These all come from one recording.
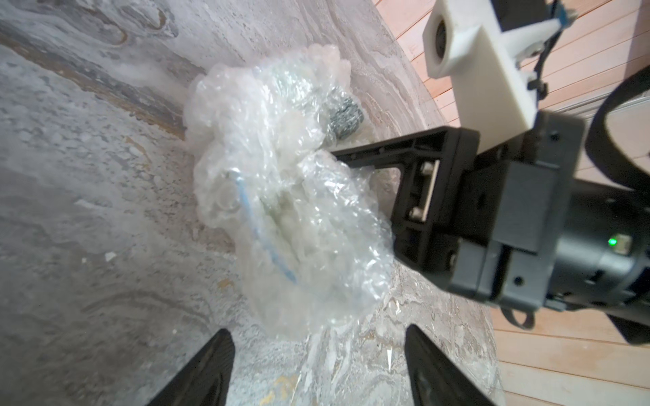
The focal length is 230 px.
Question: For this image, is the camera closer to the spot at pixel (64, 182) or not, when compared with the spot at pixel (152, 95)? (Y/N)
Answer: Y

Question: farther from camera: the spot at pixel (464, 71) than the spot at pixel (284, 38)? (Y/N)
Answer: N

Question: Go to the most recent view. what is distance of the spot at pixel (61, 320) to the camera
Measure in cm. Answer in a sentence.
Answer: The z-distance from the camera to the spot at pixel (61, 320) is 8.2 centimetres.

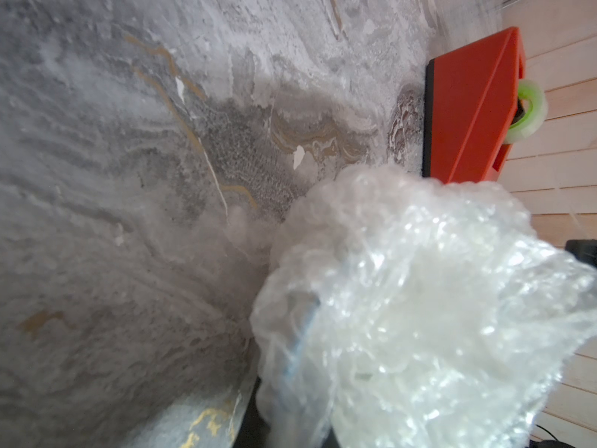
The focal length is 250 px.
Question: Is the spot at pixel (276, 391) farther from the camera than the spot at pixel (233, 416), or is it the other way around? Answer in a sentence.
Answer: Between the spot at pixel (276, 391) and the spot at pixel (233, 416), the more distant from the lens is the spot at pixel (233, 416).

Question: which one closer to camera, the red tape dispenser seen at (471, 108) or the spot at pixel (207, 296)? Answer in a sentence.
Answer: Of the red tape dispenser seen at (471, 108) and the spot at pixel (207, 296), nearest the camera position is the spot at pixel (207, 296).

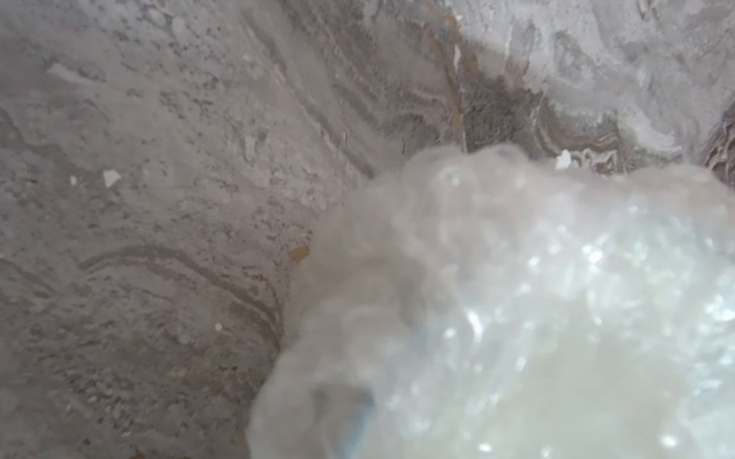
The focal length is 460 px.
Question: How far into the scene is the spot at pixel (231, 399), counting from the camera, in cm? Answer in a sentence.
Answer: The image puts the spot at pixel (231, 399) at a depth of 11.5 centimetres.

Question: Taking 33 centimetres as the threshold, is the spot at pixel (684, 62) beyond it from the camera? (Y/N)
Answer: N

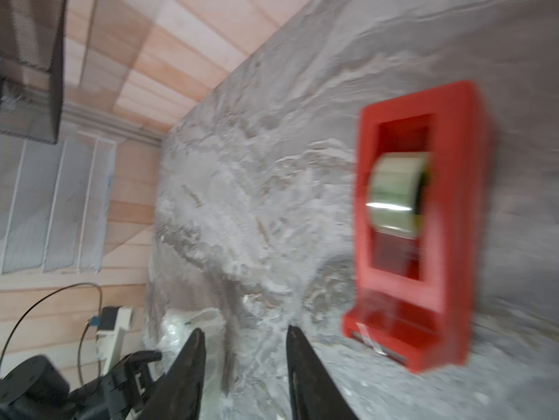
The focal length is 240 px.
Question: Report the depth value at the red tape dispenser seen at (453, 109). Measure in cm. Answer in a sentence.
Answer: As far as I can tell, the red tape dispenser seen at (453, 109) is 13.9 centimetres from the camera.

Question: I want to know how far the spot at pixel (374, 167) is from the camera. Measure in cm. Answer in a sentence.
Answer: The distance from the camera to the spot at pixel (374, 167) is 16.7 centimetres.

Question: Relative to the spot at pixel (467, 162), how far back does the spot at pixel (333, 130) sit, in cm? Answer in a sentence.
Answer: Relative to the spot at pixel (467, 162), the spot at pixel (333, 130) is further back by 13.6 centimetres.

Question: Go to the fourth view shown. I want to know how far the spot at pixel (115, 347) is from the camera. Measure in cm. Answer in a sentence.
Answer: The image puts the spot at pixel (115, 347) at a depth of 32.7 centimetres.

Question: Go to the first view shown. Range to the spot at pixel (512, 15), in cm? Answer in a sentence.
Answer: In camera coordinates, the spot at pixel (512, 15) has a depth of 9.9 centimetres.

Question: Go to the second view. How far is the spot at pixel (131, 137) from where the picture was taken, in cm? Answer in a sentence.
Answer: The camera is separated from the spot at pixel (131, 137) by 7.9 centimetres.

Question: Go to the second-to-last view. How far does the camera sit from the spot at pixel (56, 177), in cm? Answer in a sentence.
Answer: The camera is separated from the spot at pixel (56, 177) by 9.4 centimetres.

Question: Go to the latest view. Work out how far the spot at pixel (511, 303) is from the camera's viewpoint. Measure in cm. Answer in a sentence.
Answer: The z-distance from the camera to the spot at pixel (511, 303) is 16.6 centimetres.

